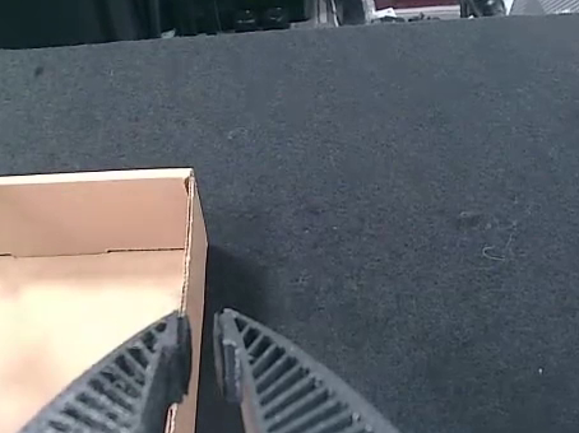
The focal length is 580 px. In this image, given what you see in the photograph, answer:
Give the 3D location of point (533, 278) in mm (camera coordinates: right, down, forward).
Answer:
(105, 27, 262)

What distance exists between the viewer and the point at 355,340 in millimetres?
246

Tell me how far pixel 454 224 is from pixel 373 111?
0.287ft

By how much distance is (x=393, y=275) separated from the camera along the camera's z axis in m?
0.265

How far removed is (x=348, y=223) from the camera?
284 millimetres

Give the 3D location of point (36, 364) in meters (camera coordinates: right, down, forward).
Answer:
(-0.110, 0.065, 0.243)

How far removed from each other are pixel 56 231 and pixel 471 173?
20.6cm

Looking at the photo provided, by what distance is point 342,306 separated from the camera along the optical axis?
0.840 feet

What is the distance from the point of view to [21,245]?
0.900 feet

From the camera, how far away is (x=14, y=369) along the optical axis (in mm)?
241

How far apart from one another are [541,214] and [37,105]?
292 millimetres

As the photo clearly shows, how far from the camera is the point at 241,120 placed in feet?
1.098

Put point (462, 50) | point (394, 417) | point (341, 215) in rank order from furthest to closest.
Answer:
1. point (462, 50)
2. point (341, 215)
3. point (394, 417)

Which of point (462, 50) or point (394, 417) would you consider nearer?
point (394, 417)

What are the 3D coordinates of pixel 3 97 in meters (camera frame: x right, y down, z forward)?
(-0.183, -0.077, 0.360)

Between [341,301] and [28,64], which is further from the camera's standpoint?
[28,64]

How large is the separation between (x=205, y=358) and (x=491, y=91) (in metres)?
0.219

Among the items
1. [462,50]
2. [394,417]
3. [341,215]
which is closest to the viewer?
[394,417]

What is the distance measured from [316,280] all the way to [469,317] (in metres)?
0.066

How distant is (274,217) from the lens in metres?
0.288

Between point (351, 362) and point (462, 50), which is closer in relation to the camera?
point (351, 362)

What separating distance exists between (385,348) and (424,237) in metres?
0.061

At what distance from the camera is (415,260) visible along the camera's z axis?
270 millimetres
